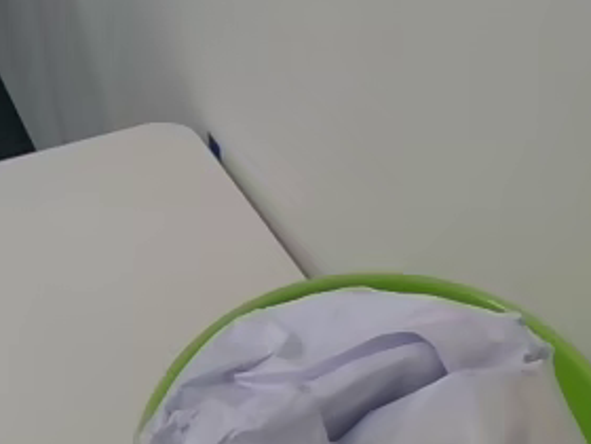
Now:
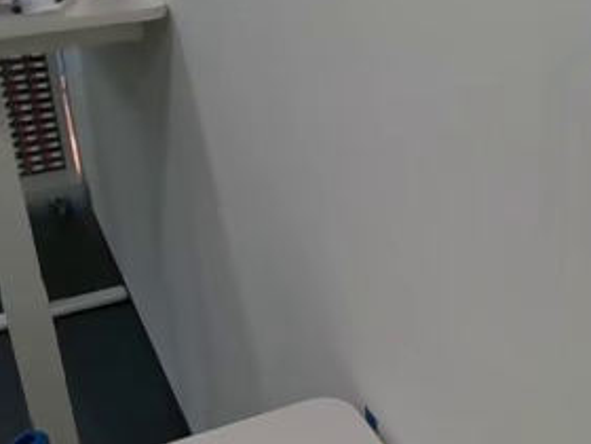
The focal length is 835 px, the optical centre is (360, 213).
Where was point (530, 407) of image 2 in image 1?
[377, 116]
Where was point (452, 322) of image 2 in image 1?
[297, 24]
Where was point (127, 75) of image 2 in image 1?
out of view
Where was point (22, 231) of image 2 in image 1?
out of view
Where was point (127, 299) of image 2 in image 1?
out of view
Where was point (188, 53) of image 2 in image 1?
out of view
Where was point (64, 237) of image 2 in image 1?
out of view
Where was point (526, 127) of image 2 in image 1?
out of view
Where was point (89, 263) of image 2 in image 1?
out of view
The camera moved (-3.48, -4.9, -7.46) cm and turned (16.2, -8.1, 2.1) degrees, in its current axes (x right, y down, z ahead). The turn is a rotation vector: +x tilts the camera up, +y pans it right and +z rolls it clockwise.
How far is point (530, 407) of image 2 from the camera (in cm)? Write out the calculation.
In image 1: (377, 116)
Lens distortion: small
Without the rotation = (377, 116) rotated by (-16.2, 8.1, -2.1) degrees = (498, 352)
Parallax in y = 352 - 407 = -55 px
Pixels from centre = 352 - 213 = 139 px
Depth = (focal length * move down - pixels from centre * move ahead) / parallax = (835 * (-4.9) - 139 * (-7.46)) / (-55) = (-4091.5 - (-1036.94)) / (-55) = -3054.56 / (-55) = 55.5 cm
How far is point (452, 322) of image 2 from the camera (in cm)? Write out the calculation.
In image 1: (297, 24)
Lens distortion: small
Without the rotation = (297, 24) rotated by (-16.2, 8.1, -2.1) degrees = (414, 264)
Parallax in y = 264 - 322 = -58 px
Pixels from centre = 264 - 213 = 51 px
Depth = (focal length * move down - pixels from centre * move ahead) / parallax = (835 * (-4.9) - 51 * (-7.46)) / (-58) = (-4091.5 - (-380.46)) / (-58) = -3711.04 / (-58) = 64.0 cm
